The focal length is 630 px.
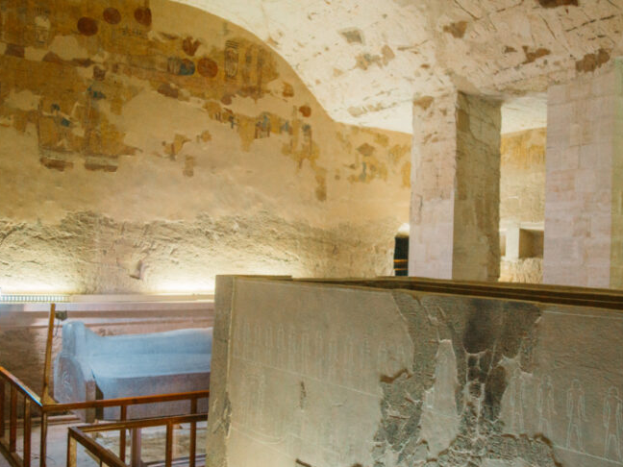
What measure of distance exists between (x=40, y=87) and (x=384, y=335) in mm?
6021

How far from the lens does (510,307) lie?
208cm

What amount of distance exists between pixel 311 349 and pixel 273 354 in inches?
13.0

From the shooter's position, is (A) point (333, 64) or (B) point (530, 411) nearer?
(B) point (530, 411)

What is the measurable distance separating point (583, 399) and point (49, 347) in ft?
13.2

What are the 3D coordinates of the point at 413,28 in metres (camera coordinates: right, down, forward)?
(1.09, -2.18, 6.62)

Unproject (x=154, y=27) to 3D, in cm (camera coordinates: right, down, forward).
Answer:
(-189, -250, 780)

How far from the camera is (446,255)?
6.86 meters

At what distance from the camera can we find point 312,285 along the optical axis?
117 inches

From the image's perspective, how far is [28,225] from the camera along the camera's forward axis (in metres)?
7.07

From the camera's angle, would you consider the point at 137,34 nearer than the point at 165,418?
No

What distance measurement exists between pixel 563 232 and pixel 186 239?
4539 mm

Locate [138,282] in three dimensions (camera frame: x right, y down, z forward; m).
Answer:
(-2.05, 0.58, 7.66)

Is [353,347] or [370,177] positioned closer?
[353,347]

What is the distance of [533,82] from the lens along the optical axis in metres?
6.16

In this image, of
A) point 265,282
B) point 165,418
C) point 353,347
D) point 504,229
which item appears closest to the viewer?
point 353,347

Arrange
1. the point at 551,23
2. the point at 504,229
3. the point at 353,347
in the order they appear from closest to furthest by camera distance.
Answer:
the point at 353,347 < the point at 551,23 < the point at 504,229

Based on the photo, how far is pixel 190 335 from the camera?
21.1 feet

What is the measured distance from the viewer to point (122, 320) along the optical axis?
7.12 m

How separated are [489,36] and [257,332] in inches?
164

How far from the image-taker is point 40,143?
7179mm

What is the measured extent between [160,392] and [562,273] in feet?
12.3

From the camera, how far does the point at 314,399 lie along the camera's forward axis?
290cm
